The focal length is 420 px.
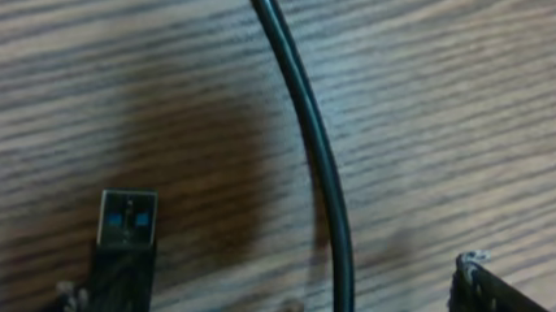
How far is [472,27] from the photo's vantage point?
117 mm

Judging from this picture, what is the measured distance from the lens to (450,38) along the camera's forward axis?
116 millimetres

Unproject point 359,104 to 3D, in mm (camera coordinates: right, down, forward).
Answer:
(22, -14, 115)

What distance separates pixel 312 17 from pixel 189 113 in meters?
0.041

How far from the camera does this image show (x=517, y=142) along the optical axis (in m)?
0.121

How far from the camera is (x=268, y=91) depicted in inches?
4.39

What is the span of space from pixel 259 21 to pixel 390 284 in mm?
81

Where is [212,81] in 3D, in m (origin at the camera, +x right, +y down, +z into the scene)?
(-0.017, -0.019, 0.110)

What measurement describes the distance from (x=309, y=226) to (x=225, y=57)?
0.050 metres

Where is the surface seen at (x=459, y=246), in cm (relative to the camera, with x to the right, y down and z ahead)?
(5.3, 2.6, 12.2)

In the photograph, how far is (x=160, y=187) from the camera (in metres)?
0.110

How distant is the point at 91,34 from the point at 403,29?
0.082 meters

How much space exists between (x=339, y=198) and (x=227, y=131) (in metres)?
0.034

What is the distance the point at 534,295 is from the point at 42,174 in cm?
14.3

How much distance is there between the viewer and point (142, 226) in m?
0.107

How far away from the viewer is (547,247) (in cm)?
12.6

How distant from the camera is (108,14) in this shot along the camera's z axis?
105 mm

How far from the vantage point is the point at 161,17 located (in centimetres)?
10.7
